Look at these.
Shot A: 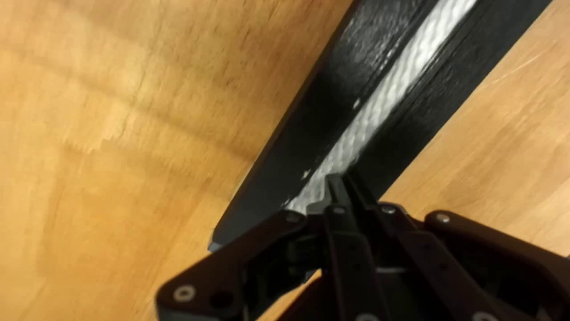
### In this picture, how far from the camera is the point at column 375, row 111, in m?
About 0.152 m.

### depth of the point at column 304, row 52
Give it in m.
That's 0.193 m.

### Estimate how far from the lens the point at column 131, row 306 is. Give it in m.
The point at column 131, row 306 sits about 0.299 m away.

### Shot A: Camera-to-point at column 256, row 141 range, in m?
Approximately 0.221 m.

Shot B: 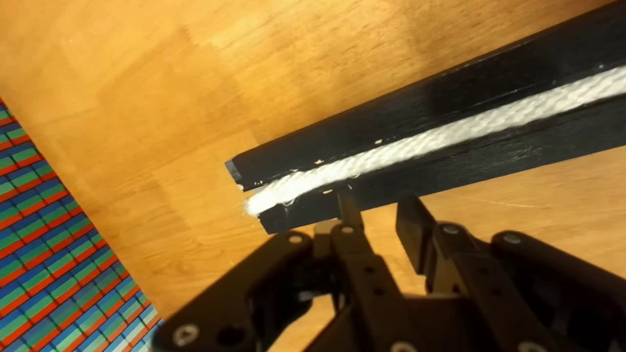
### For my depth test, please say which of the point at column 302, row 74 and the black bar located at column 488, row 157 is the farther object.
That would be the point at column 302, row 74.

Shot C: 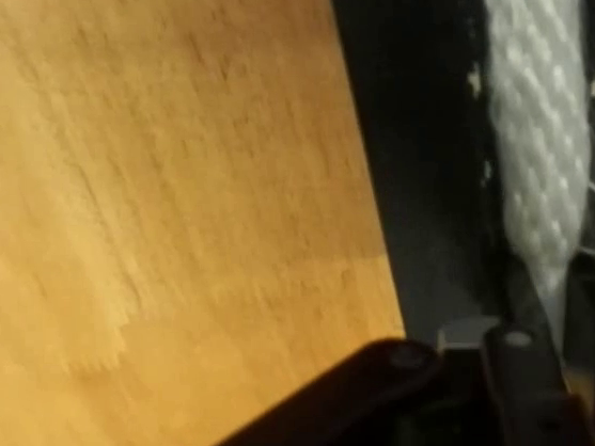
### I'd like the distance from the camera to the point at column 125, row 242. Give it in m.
Somewhere near 0.237 m.

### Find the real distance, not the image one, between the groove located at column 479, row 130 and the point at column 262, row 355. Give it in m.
About 0.133 m.

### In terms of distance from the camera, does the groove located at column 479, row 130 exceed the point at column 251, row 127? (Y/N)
N.

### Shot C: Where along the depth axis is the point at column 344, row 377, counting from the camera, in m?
I'd estimate 0.116 m.

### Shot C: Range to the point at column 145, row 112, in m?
Around 0.214 m.

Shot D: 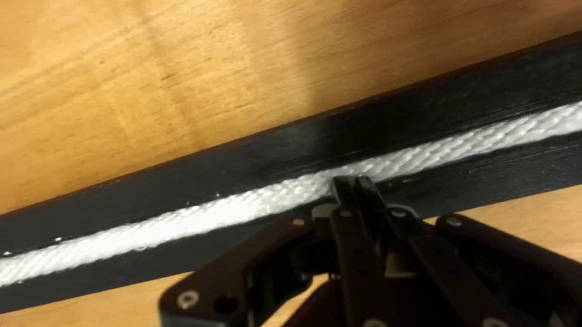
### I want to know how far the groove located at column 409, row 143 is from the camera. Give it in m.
I'd estimate 0.159 m.

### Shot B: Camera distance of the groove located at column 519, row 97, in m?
That's 0.186 m.

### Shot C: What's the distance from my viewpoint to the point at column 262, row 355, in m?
The point at column 262, row 355 sits about 0.259 m away.

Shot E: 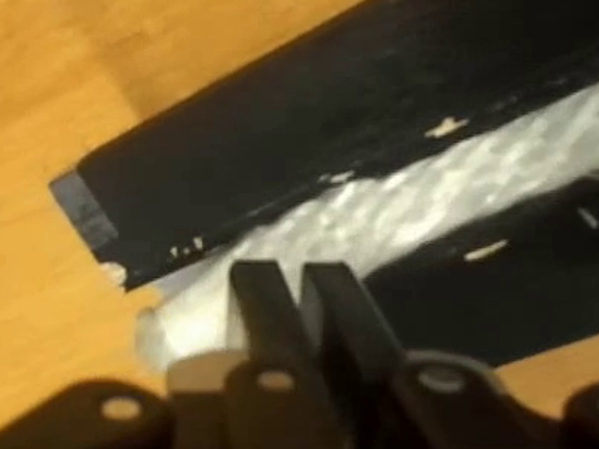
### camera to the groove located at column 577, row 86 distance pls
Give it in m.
0.179 m from the camera.

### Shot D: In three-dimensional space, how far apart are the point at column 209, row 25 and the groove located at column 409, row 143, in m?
Somewhere around 0.142 m.

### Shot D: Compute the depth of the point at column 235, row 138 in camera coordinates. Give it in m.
0.231 m from the camera.

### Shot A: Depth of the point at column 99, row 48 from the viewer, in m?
Roughly 0.189 m from the viewpoint.

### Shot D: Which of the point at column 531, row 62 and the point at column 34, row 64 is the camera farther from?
That would be the point at column 34, row 64.

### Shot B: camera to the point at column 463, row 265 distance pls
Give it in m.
It's 0.099 m away.

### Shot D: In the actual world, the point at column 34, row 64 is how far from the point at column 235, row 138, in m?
About 0.152 m.

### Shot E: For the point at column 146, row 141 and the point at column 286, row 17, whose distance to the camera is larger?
The point at column 286, row 17 is the more distant one.

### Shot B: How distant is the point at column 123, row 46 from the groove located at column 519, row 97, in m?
Straight line: 0.318 m.

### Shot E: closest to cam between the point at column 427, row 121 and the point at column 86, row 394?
Pretty sure it's the point at column 86, row 394.

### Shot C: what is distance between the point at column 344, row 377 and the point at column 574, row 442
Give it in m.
That's roughly 0.037 m.

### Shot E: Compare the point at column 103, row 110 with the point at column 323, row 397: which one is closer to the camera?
It's the point at column 323, row 397.

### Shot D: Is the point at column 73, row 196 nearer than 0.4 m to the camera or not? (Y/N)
Y.

